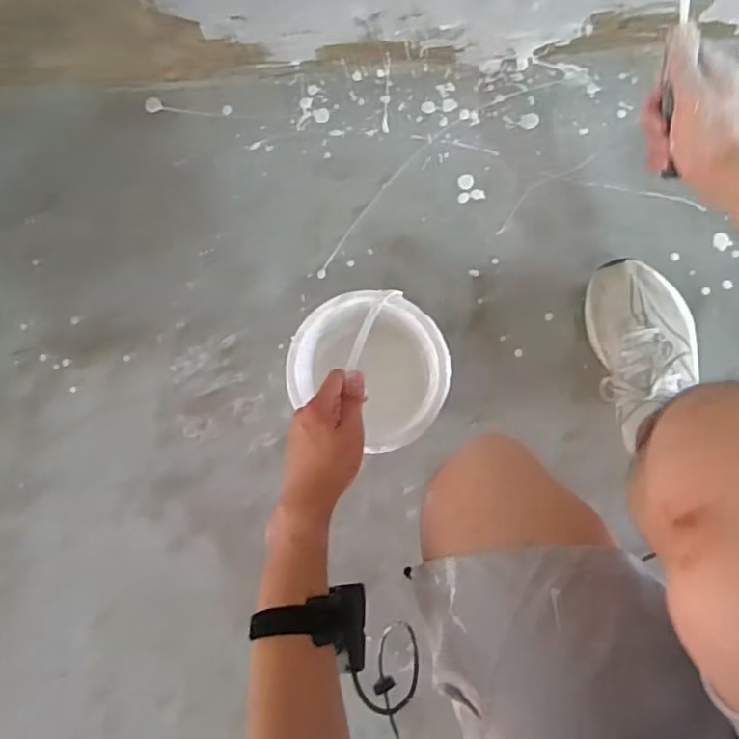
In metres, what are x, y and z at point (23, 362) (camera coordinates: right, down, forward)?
(-0.536, -0.011, 0.933)

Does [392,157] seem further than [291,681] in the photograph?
Yes

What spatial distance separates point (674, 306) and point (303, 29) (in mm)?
555

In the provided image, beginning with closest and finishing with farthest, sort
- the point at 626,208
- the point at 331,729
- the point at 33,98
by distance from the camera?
the point at 331,729 → the point at 626,208 → the point at 33,98

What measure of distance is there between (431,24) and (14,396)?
75.3cm

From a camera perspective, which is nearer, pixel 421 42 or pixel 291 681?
pixel 291 681

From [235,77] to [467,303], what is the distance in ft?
1.51

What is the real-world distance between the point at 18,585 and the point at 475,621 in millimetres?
741

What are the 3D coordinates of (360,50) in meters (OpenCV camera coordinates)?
(-0.012, -0.429, 0.809)

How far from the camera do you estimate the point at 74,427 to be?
0.87 metres

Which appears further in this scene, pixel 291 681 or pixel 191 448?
pixel 191 448

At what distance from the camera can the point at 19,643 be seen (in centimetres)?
88.7

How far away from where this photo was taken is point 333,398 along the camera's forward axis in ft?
1.85

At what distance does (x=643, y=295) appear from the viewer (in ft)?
2.26

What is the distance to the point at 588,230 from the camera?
2.502 ft

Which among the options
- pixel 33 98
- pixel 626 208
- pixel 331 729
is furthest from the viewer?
pixel 33 98

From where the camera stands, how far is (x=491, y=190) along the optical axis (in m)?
0.79

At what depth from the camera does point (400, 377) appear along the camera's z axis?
78.9 cm

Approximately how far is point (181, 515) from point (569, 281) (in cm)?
59.7

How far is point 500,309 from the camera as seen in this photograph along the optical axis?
30.69 inches

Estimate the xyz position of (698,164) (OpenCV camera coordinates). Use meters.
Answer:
(0.249, -0.155, 0.455)

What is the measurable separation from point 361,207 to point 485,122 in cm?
19.9

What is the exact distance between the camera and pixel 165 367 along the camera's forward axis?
0.86m
